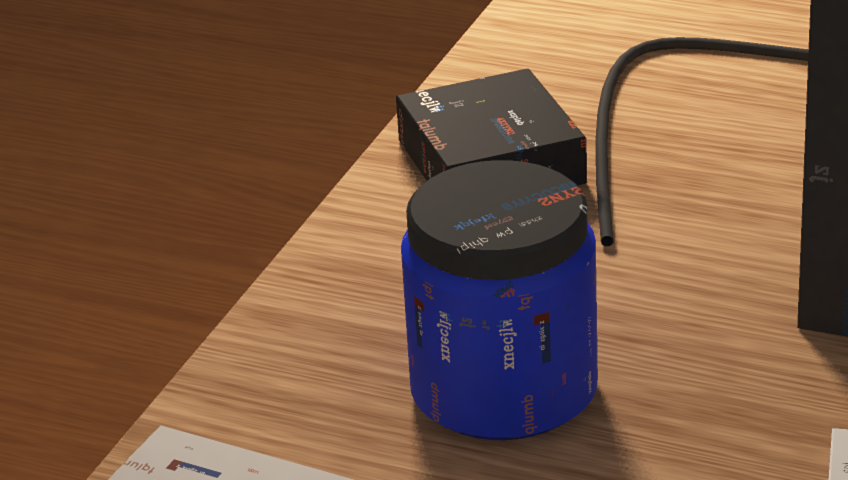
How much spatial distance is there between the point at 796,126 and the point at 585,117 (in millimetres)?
112

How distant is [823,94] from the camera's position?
1.006 meters

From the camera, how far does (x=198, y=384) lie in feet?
3.485

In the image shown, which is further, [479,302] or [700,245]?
[700,245]

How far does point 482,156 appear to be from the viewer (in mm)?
1167

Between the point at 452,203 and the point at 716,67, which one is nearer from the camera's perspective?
the point at 452,203

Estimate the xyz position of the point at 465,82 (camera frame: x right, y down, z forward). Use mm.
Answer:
(22, -83, 1234)

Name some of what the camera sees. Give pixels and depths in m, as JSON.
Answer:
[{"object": "jar", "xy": [500, 299], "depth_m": 0.968}]

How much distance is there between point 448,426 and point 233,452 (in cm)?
12.6

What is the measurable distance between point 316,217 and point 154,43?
2008mm

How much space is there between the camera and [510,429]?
1.005 metres

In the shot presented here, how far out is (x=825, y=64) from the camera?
3.275 feet

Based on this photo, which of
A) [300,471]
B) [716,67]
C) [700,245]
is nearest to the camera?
[300,471]

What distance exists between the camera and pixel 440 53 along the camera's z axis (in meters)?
3.080

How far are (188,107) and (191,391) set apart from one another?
6.420 feet

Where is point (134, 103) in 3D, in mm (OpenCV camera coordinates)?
(-373, -176, 3007)

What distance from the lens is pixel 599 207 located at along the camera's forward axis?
116.4 centimetres

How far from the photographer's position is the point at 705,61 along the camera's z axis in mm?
1299
